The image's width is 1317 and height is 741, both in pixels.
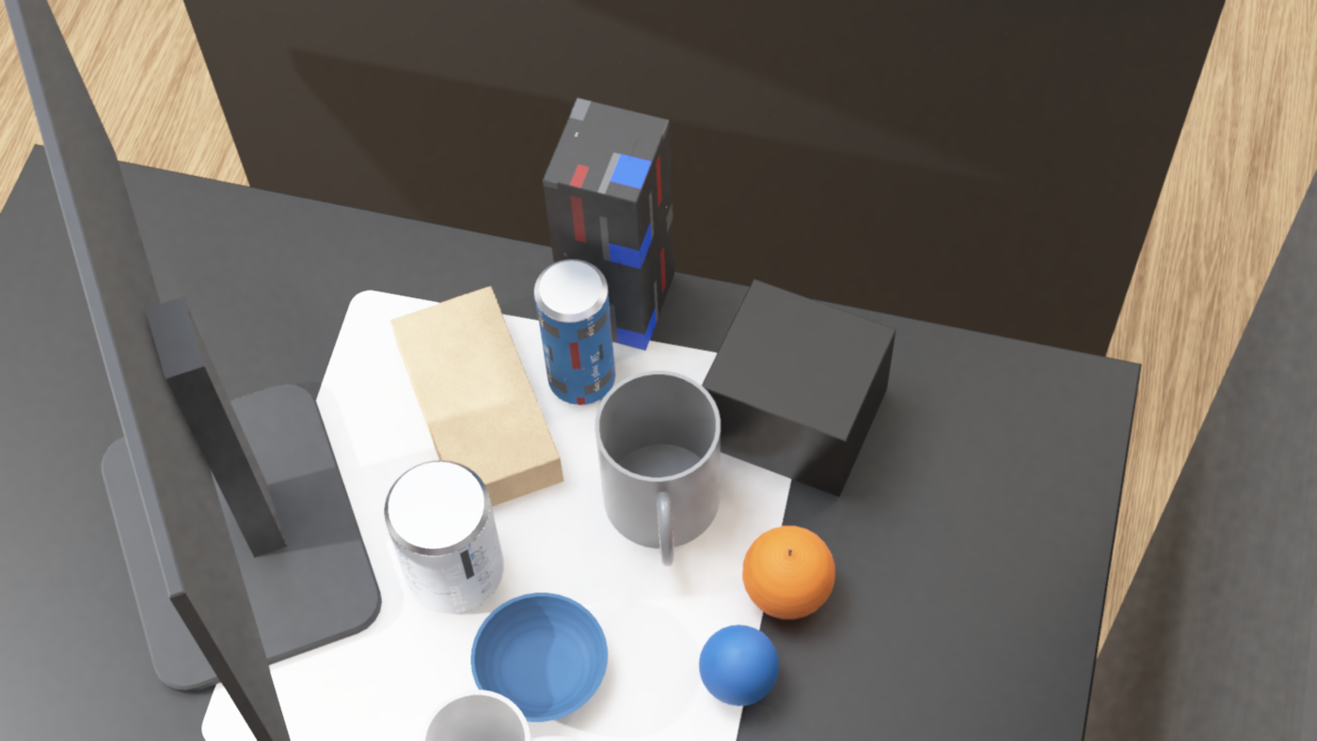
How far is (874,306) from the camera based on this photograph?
6.890ft

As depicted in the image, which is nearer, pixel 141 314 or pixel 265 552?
pixel 141 314

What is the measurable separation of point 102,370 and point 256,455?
0.157 meters

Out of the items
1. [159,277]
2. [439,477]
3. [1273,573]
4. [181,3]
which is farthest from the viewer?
[181,3]

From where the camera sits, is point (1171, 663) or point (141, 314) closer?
point (141, 314)

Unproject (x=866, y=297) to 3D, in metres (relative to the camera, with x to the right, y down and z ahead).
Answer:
(0.220, -0.077, 2.089)

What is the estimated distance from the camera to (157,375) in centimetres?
120.2

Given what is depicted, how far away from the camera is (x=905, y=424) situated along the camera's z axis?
151.9cm

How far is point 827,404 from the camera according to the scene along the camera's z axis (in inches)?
56.05

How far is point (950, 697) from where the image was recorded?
4.626ft

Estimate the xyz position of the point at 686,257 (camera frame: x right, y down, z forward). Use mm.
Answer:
(30, -121, 2110)

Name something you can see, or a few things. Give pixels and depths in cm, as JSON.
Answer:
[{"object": "box", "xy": [799, 386], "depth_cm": 143.2}, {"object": "can", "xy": [576, 331], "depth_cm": 143.2}]

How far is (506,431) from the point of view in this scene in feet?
4.855

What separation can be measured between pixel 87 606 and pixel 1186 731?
0.795 m

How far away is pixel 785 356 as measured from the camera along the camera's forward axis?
4.739ft

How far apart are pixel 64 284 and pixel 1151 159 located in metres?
0.946

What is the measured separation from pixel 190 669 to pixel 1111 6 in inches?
35.19

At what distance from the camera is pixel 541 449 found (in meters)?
1.471
